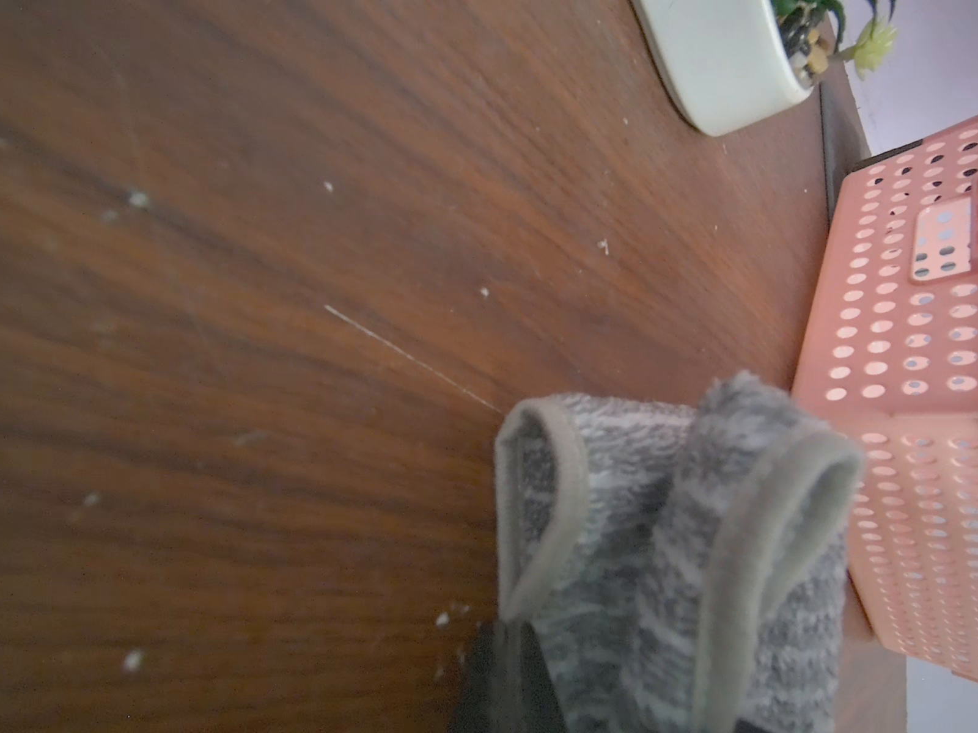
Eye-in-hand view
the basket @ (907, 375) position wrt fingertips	right 7.6 in, then up 0.3 in, then forward 4.6 in
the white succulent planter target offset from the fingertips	right 3.0 in, then up 5.0 in, then forward 4.7 in
